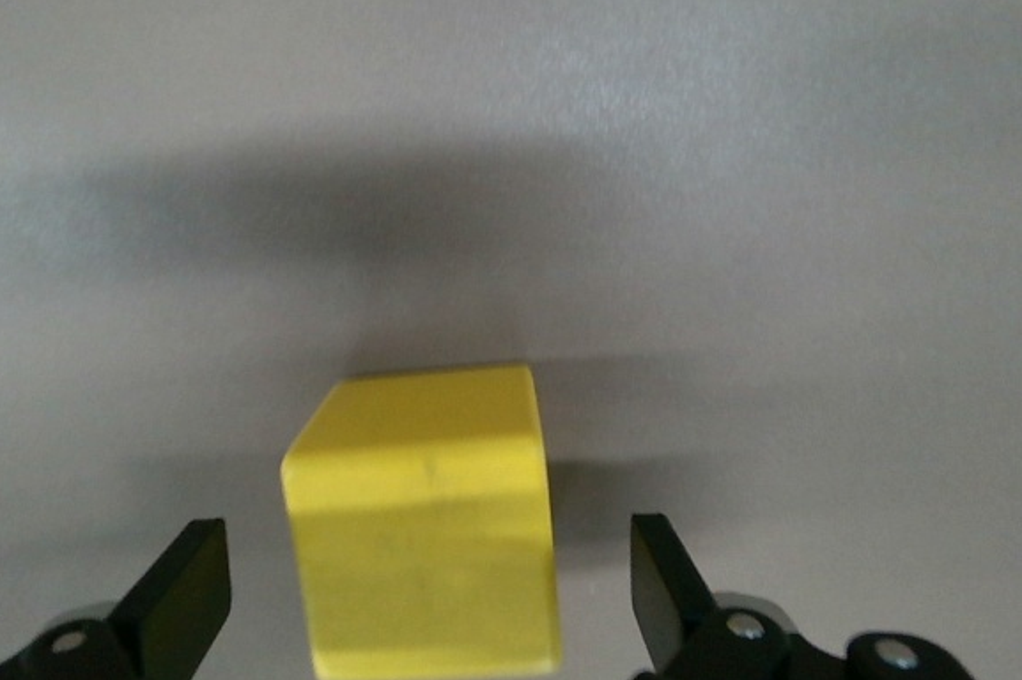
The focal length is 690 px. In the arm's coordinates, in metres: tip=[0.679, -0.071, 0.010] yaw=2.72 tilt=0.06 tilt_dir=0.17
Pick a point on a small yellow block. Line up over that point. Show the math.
Small yellow block: at (413, 475)
Going straight down, the gripper lands at: (430, 528)
Gap right in the picture ≈ 0.002 m
Gap up in the picture ≈ 0.028 m
Picture right, in the arm's axes = (cos(yaw), sin(yaw)) = (cos(2.72), sin(2.72)) = (-0.912, 0.409)
Picture up, in the arm's axes = (-sin(yaw), cos(yaw)) = (-0.409, -0.912)
Move = gap right · picture right + gap up · picture up = 0.002 · (-0.912, 0.409) + 0.028 · (-0.409, -0.912) = (-0.013, -0.025) m
Goal = tip + move = (0.679, -0.071) + (-0.013, -0.025) = (0.666, -0.096) m
Distance to move = √((-0.013)² + (-0.025)²) = 0.028 m
Already lined up (within 0.02 m)? 0.028 ≥ 0.02, so no
